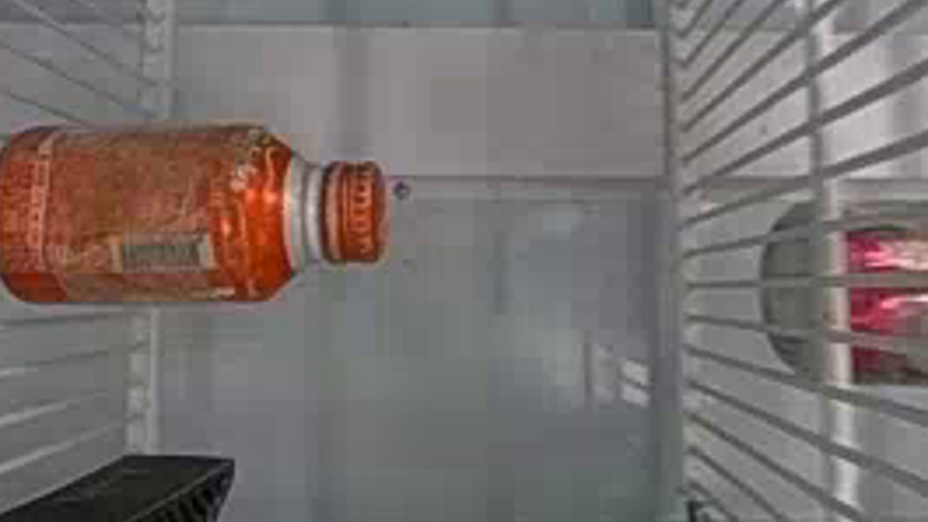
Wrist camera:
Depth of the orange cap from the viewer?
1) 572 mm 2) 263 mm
2) 263 mm
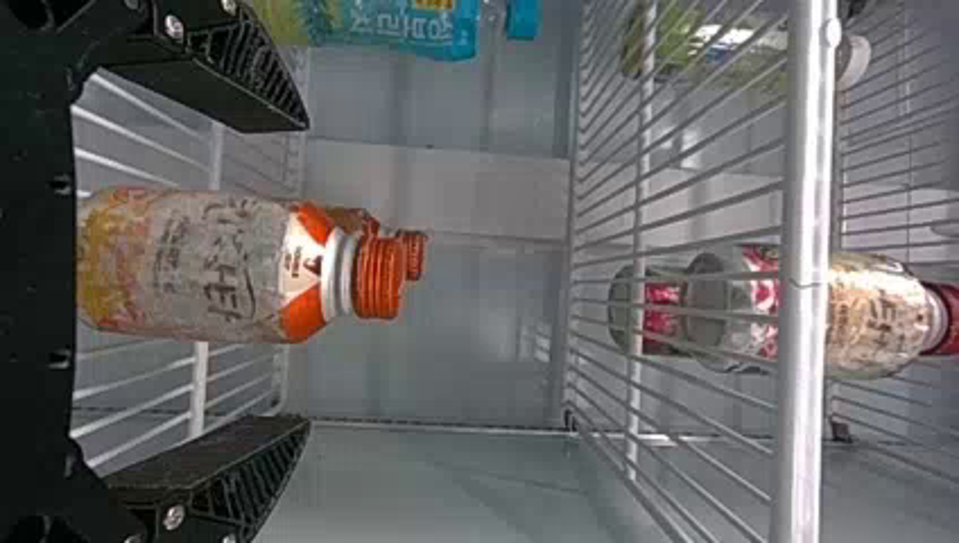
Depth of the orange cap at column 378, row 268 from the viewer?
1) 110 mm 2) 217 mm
2) 217 mm
